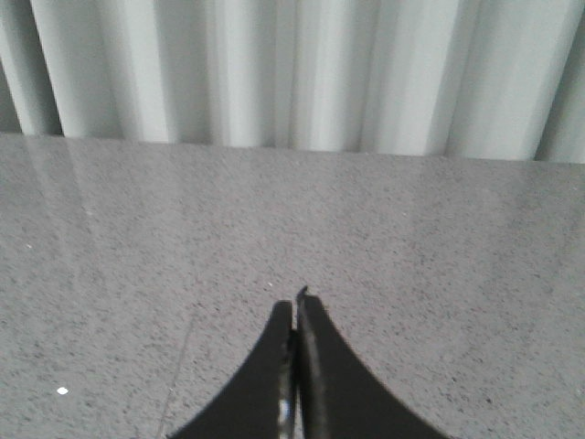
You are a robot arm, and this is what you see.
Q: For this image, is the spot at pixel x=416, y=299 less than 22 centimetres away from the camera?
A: Nope
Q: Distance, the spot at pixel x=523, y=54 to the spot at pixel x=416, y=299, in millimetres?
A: The vector from the spot at pixel x=523, y=54 to the spot at pixel x=416, y=299 has a length of 409 millimetres.
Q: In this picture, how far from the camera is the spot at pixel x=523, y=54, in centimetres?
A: The spot at pixel x=523, y=54 is at a depth of 62.2 centimetres.
